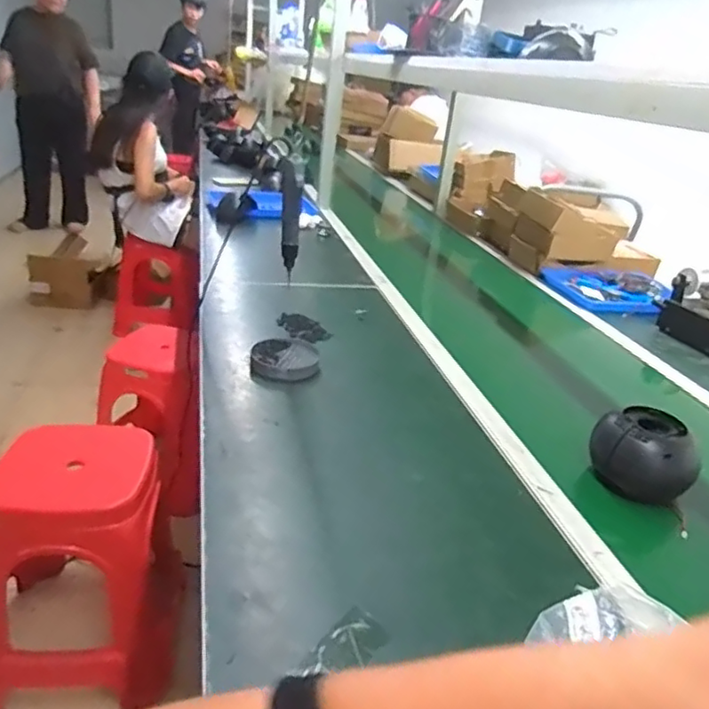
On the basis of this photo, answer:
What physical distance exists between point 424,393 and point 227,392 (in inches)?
11.88

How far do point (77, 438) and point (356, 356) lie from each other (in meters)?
0.629

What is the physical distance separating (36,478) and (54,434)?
0.131 m

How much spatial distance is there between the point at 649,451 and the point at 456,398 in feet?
0.949

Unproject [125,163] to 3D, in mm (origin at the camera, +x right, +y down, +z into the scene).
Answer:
(-924, -773, 2465)

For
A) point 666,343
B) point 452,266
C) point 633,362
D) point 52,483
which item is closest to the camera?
point 52,483

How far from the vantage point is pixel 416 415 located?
913mm

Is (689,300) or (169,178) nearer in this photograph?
(689,300)

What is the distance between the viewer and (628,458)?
763mm

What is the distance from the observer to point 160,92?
8.263 ft

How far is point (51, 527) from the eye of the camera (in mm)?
1103

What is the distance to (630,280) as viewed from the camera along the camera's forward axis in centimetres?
156.9

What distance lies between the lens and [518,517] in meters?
0.739

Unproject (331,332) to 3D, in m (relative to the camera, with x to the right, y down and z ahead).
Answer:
(-0.043, -0.043, 1.164)

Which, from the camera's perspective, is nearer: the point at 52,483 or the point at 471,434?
the point at 471,434

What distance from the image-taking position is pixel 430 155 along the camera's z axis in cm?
279.2

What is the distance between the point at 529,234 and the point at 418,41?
595 millimetres

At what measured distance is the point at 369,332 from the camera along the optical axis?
3.810 feet

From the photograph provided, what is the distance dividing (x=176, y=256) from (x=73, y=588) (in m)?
1.511

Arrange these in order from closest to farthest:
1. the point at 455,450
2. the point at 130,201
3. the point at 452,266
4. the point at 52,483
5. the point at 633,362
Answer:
the point at 455,450
the point at 52,483
the point at 633,362
the point at 452,266
the point at 130,201

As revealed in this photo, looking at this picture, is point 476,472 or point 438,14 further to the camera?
point 438,14

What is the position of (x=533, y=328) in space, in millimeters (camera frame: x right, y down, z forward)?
(497, -74, 1680)

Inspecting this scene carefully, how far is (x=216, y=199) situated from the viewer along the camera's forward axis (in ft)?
6.268
